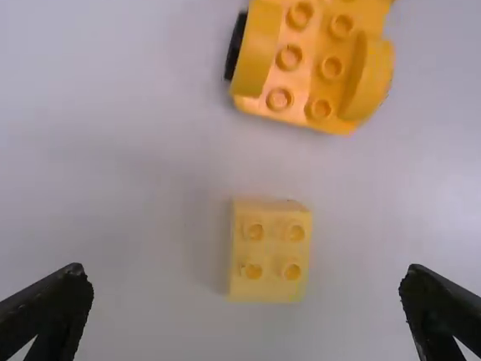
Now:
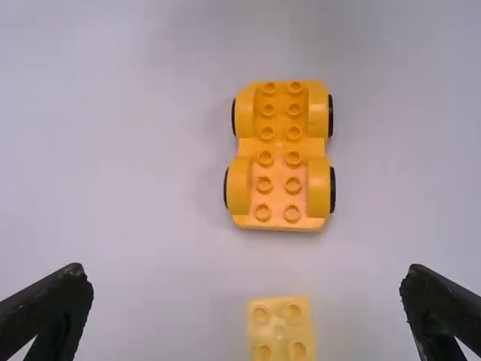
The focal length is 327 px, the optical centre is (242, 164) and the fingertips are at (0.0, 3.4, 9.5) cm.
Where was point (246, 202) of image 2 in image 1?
[264, 82]
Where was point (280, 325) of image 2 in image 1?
[277, 244]
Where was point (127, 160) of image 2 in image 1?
out of view
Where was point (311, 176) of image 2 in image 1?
[365, 66]
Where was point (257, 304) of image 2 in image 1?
[254, 219]
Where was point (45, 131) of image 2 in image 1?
out of view
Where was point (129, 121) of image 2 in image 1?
out of view
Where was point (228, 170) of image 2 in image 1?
[245, 21]
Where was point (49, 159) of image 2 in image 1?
out of view
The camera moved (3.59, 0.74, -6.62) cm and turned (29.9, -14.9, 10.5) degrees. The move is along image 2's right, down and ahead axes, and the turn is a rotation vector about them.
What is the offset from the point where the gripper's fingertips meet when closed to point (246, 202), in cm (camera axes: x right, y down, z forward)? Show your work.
In image 1: (264, 82)
Lens distortion: small
Corrected for the turn = (264, 82) rotated by (-29.9, 14.9, -10.5) degrees = (355, 246)
Parallax in x = 355 - 246 = 109 px
Pixels from centre = 355 - 242 = 113 px
Depth = (focal length * move right - pixels from centre * move ahead) / parallax = (327 * 3.59 - 113 * (-6.62)) / 109 = (1173.93 - (-748.06)) / 109 = 1921.99 / 109 = 17.6 cm
Right of the camera = (x - centre x) * depth / focal length = (246 - 242) * 17.6 / 327 = 0.2 cm
Down from the camera = (y - centre y) * depth / focal length = (202 - 164) * 17.6 / 327 = 2.0 cm
Offset = (right, down, depth) - fingertips = (0.2, 2.0, 17.6) - (0.0, 3.4, 9.5) = (0.2, -1.4, 8.1) cm
Between the fingers? no
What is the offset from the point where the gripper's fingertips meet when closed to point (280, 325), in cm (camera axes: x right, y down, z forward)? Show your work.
In image 1: (277, 244)
Lens distortion: small
Corrected for the turn = (277, 244) rotated by (-29.9, 14.9, -10.5) degrees = (441, 473)
Parallax in x = 441 - 280 = 161 px
Pixels from centre = 441 - 242 = 199 px
Depth = (focal length * move right - pixels from centre * move ahead) / parallax = (327 * 3.59 - 199 * (-6.62)) / 161 = (1173.93 - (-1317.38)) / 161 = 2491.31 / 161 = 15.5 cm
Right of the camera = (x - centre x) * depth / focal length = (280 - 242) * 15.5 / 327 = 1.8 cm
Down from the camera = (y - centre y) * depth / focal length = (325 - 164) * 15.5 / 327 = 7.6 cm
Offset = (right, down, depth) - fingertips = (1.8, 7.6, 15.5) - (0.0, 3.4, 9.5) = (1.8, 4.2, 6.0) cm
Between the fingers? no
